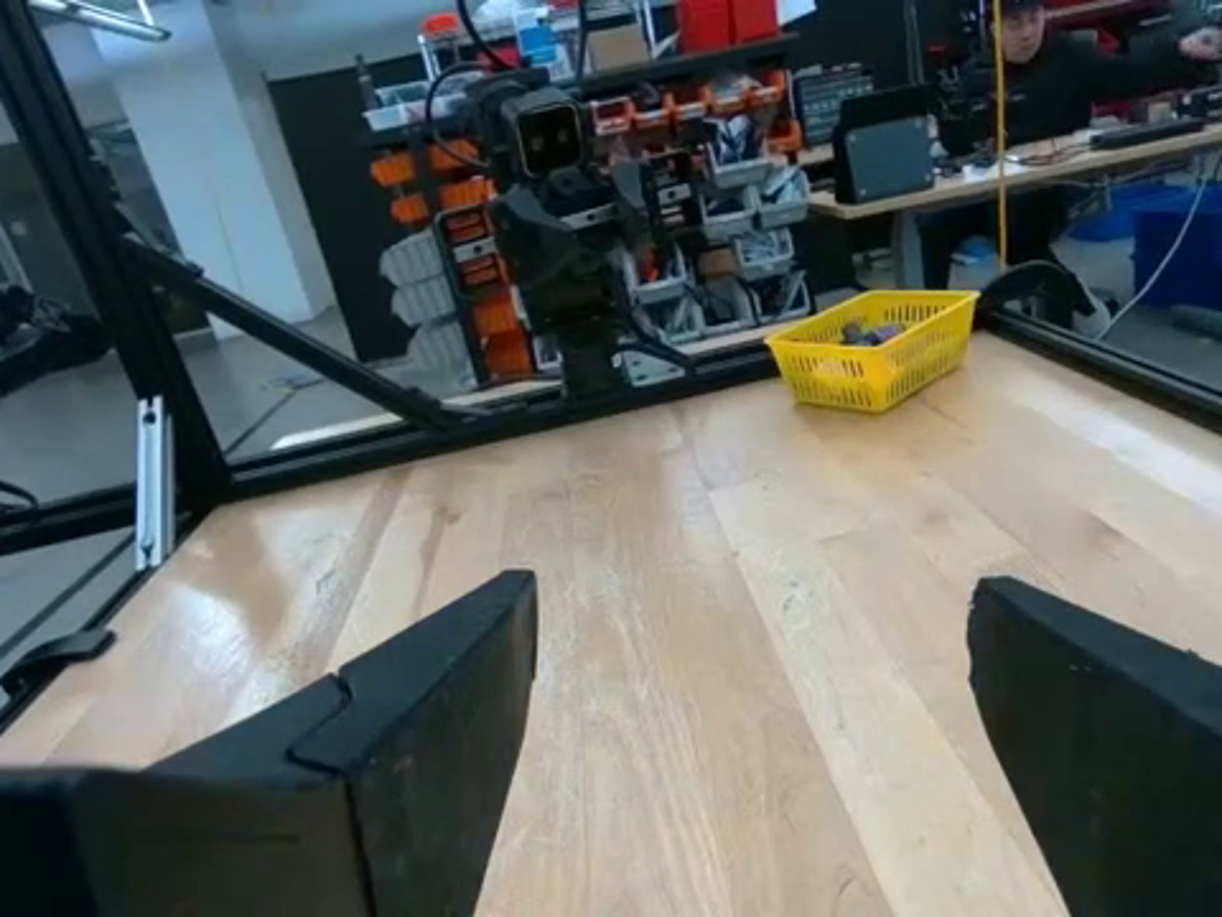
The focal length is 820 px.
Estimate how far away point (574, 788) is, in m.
0.31
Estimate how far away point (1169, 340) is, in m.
2.98
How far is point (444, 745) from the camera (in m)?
0.07
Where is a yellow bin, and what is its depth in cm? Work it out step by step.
Location: (841, 378)
Endpoints: (792, 390), (974, 304)
Size in pixels = √((974 − 792)² + (390 − 304)²) = 201 px
Real size ≈ 16.2 cm
Distance from the camera = focal length × real size ÷ size in pixels = 820 × 16.2 ÷ 201 = 66.1 cm
